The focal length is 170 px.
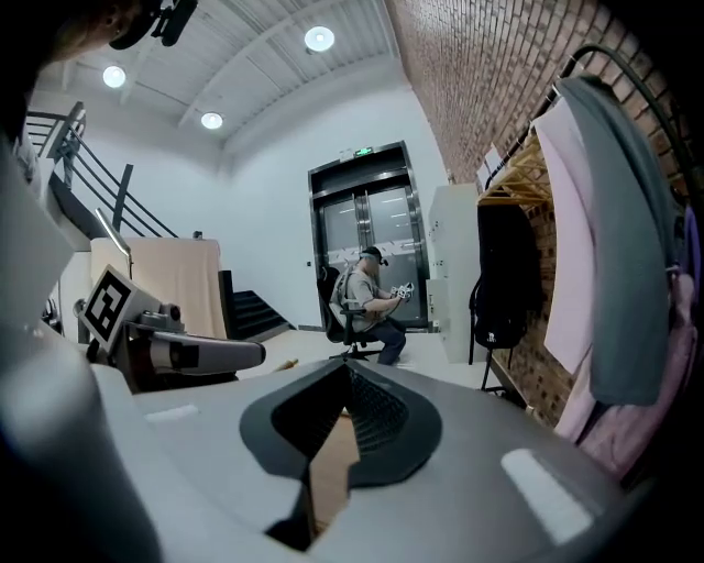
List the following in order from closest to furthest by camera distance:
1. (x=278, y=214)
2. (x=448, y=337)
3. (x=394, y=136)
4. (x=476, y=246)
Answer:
(x=476, y=246) < (x=448, y=337) < (x=394, y=136) < (x=278, y=214)

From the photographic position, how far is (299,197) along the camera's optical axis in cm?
304.0

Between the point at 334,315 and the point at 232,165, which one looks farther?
the point at 232,165

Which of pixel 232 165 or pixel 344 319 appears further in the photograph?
pixel 232 165

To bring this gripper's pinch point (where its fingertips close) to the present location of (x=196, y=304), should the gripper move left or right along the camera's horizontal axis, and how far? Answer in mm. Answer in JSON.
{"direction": "left", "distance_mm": 2109}

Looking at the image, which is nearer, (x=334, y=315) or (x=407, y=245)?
(x=334, y=315)

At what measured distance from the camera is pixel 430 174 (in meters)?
2.255

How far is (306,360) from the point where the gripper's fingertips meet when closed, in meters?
2.245

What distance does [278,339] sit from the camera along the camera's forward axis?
2.823 meters

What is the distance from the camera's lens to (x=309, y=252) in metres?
3.058

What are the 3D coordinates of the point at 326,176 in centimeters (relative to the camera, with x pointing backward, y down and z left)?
(-298.2, -199.3, 44.3)

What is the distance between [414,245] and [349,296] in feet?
5.500

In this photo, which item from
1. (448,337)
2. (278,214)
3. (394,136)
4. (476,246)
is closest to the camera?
(476,246)

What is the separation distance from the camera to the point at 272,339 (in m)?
2.826

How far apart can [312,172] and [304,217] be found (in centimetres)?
92.8

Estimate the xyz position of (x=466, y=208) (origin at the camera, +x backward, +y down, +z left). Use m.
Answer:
(-1.337, -0.663, -1.140)

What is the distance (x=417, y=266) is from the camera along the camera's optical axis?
8.517 feet

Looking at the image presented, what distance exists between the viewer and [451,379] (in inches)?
48.83

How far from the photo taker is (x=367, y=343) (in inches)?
84.48

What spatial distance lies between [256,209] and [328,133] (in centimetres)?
227.5

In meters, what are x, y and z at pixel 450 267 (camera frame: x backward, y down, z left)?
(-1.439, -0.089, -0.972)

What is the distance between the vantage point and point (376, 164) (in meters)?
2.643

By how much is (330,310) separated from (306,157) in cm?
315.3

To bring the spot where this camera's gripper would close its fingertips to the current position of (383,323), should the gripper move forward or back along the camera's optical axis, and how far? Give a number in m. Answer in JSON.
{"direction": "forward", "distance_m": 1.394}

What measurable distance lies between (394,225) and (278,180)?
8.672 feet

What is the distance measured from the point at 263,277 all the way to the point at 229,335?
163.3 cm

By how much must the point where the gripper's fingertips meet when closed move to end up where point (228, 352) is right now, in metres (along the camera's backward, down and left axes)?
(-0.022, 0.018, 0.106)
